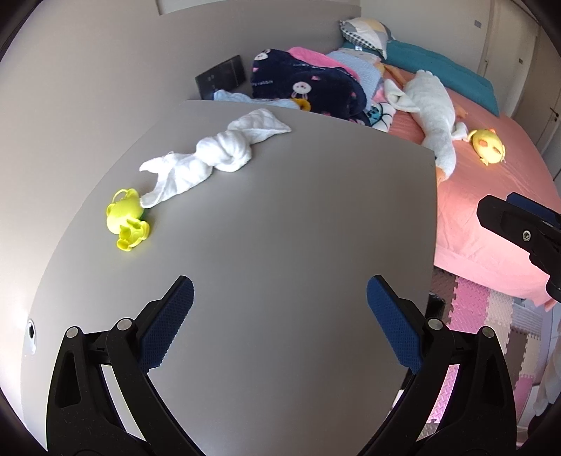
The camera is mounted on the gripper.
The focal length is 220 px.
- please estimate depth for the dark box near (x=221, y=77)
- 44.4 cm.
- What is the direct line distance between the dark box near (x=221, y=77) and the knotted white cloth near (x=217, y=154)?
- 38.2 cm.
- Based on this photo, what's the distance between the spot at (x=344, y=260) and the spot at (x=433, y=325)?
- 12.5 cm.
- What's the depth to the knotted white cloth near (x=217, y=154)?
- 21.8 cm.
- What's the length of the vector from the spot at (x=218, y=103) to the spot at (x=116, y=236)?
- 30.0 cm.
